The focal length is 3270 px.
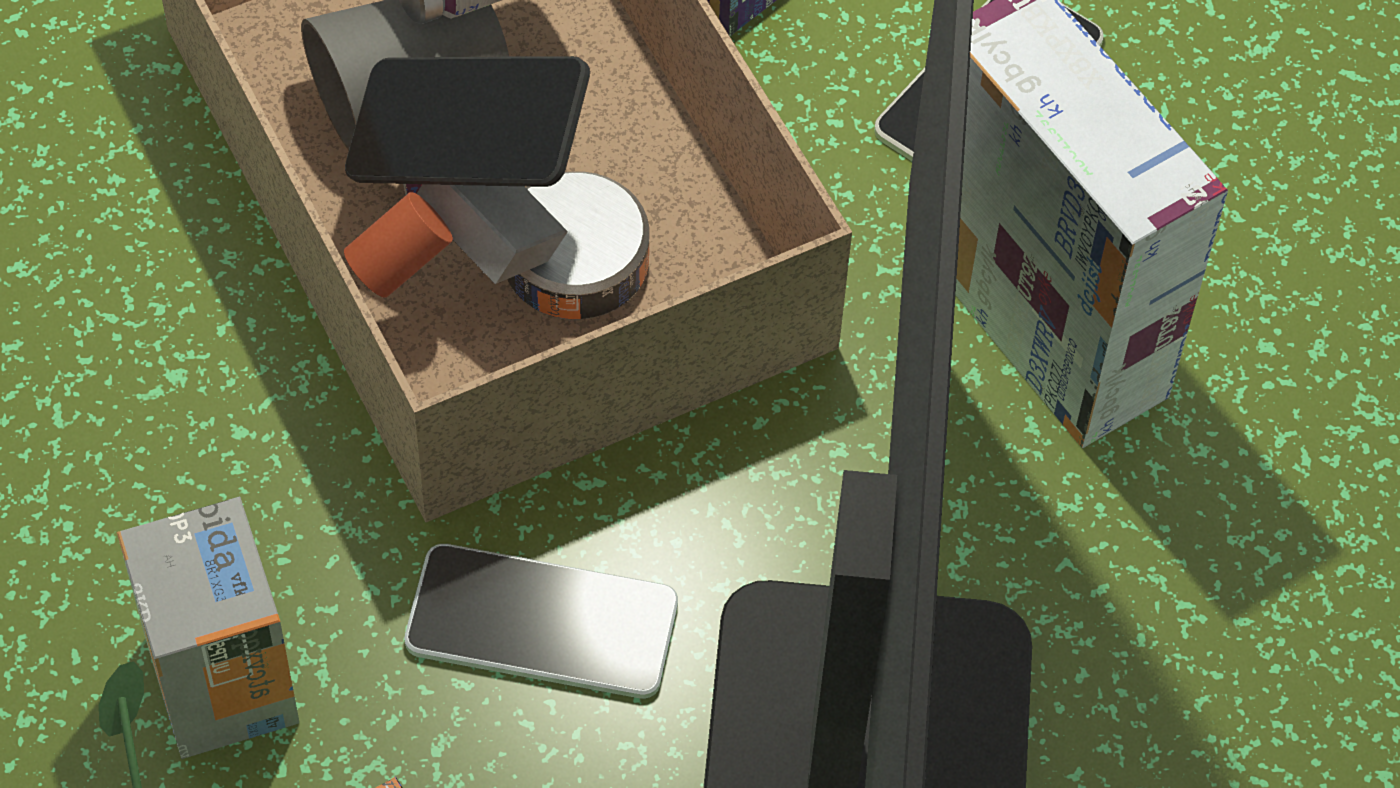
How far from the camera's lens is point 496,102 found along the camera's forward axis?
1.798 m

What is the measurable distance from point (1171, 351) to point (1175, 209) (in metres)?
0.153

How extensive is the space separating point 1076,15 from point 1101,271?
0.327m

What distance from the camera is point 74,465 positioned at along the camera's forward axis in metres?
1.825

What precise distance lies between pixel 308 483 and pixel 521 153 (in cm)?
22.3

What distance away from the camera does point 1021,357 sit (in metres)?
1.857

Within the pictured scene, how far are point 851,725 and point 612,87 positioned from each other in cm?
50.7

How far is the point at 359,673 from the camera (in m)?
1.763

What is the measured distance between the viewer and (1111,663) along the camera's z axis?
5.830 ft

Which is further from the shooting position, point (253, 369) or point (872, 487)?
point (253, 369)

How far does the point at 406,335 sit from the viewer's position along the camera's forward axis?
1.871 metres

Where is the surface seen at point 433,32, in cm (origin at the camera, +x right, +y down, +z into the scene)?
(-15.4, -20.9, 188.9)

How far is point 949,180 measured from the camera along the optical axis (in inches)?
52.62

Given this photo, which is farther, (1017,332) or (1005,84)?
(1017,332)

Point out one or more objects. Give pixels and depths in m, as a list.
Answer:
- can (588, 249): 1.862 m
- block (497, 226): 1.810 m

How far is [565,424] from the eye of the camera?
1.797 meters

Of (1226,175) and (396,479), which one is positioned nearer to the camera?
(396,479)

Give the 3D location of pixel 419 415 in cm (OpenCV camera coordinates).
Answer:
(-14.7, 1.1, 171.4)
